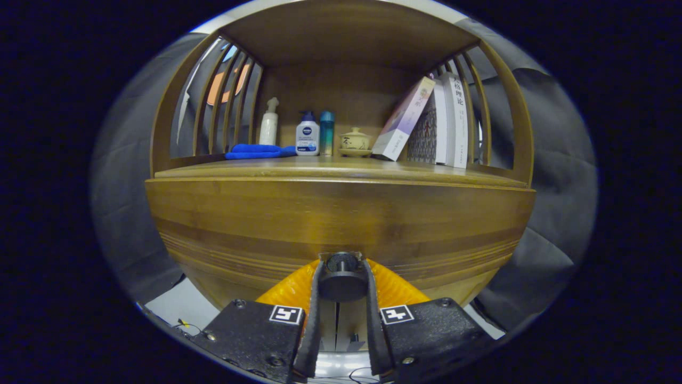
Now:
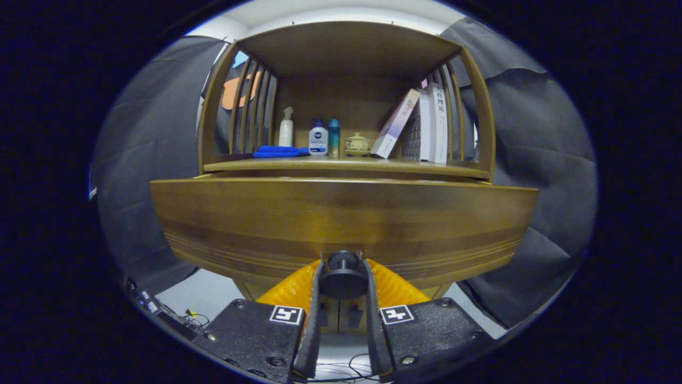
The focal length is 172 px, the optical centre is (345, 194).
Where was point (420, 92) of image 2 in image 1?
[434, 81]
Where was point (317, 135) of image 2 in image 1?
[306, 131]
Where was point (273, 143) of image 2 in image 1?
[253, 141]
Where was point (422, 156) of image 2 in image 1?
[438, 157]
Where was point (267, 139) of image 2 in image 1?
[247, 136]
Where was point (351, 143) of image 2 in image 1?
[348, 140]
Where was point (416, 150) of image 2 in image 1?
[430, 151]
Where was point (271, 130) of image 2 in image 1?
[252, 126]
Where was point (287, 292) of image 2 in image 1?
on the gripper
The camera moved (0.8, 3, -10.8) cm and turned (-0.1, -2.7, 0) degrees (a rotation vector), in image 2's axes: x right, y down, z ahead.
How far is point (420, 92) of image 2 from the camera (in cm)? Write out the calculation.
In image 1: (434, 81)
Lens distortion: too large to triangulate
Depth by eye ≈ 36.8 cm
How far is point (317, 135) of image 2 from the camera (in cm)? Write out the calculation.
In image 1: (306, 131)
Lens distortion: too large to triangulate
Depth by eye ≈ 55.6 cm
